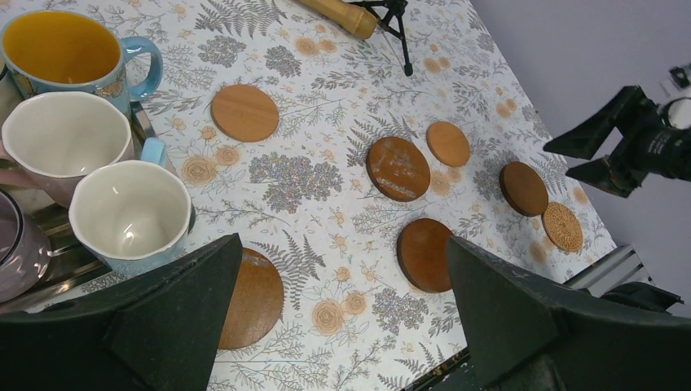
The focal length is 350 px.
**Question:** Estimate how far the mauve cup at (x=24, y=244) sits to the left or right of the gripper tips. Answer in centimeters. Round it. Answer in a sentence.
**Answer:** The lateral shift required before the jaws line up with the mauve cup at (x=24, y=244) is 25 centimeters left.

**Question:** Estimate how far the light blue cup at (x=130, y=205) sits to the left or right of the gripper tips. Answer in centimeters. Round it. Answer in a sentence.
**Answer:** The lateral shift required before the jaws line up with the light blue cup at (x=130, y=205) is 19 centimeters left.

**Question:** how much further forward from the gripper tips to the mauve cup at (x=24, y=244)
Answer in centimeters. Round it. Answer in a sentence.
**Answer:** In the gripper's forward direction, the gap from the tips to the mauve cup at (x=24, y=244) measures 7 centimeters.

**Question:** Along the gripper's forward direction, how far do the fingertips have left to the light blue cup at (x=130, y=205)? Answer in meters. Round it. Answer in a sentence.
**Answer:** The axial distance from the jaws to the light blue cup at (x=130, y=205) is 0.11 meters.

